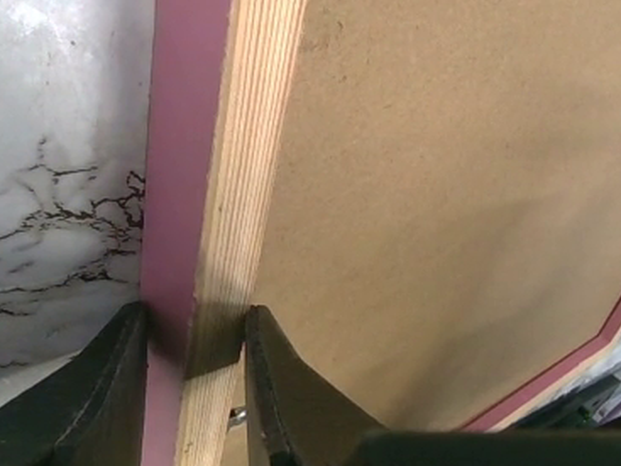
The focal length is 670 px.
Query: How far into the scene is the spot at pixel (576, 209), counting from the camera?
Result: 277mm
Query: Depth comparison between the spot at pixel (230, 392) and the spot at pixel (508, 85): which is farther?
Result: the spot at pixel (508, 85)
Query: Using depth, how far is the spot at pixel (54, 168) from the spot at pixel (395, 219)?
Result: 100mm
Query: I need the depth offset of the spot at pixel (395, 219) relative to the spot at pixel (54, 168), please.
Result: 74mm
Query: Of the two, the spot at pixel (476, 72) and the spot at pixel (19, 143), which is closest to the camera?
Result: the spot at pixel (19, 143)
